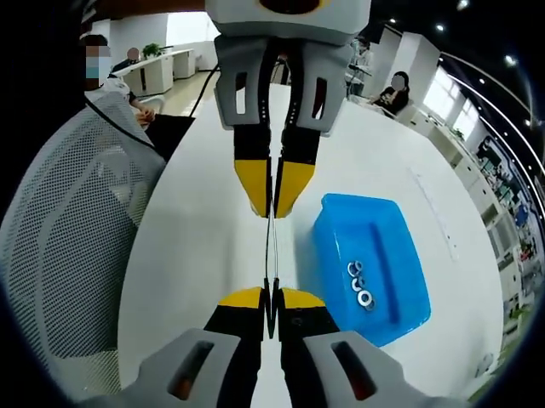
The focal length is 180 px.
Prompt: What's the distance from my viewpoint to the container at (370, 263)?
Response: 206 mm

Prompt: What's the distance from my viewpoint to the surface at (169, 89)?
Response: 2403 mm

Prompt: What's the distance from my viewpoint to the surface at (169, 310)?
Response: 137 mm

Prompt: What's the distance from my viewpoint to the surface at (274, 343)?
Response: 138 mm

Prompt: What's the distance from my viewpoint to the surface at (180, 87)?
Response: 2481 mm

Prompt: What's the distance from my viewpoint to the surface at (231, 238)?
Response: 201 mm

